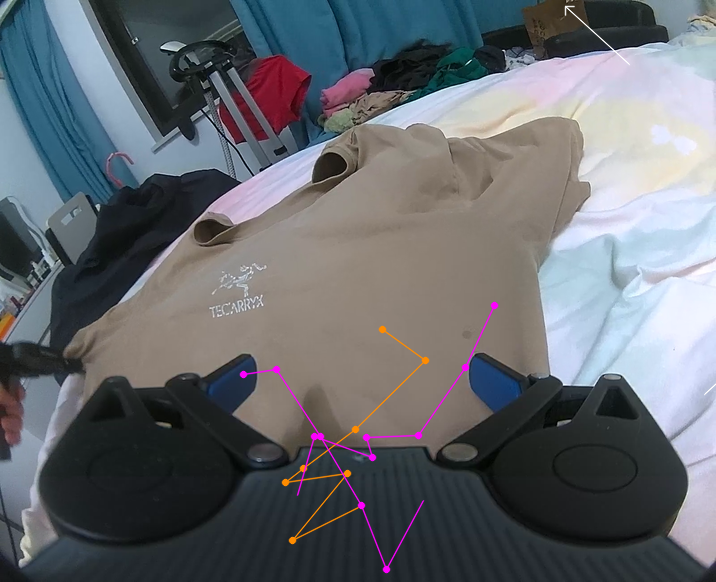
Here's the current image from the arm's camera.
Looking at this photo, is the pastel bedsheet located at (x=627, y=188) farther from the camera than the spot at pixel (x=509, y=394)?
Yes.
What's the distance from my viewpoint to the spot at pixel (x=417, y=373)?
Depth: 18.6 centimetres.
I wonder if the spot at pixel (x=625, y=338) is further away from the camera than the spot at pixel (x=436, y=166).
No.
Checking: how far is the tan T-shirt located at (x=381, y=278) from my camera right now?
The camera is 24.5 centimetres from the tan T-shirt located at (x=381, y=278).
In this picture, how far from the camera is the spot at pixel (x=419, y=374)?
Roughly 18.4 centimetres from the viewpoint.
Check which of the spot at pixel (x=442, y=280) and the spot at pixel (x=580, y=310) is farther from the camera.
I think the spot at pixel (x=442, y=280).
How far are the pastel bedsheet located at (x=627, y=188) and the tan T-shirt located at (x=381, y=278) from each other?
Around 23.9 centimetres, point to point.
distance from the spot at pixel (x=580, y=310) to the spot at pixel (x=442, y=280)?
Straight line: 9.5 centimetres.
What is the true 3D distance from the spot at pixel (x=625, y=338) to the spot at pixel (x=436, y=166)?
approx 22.2 centimetres
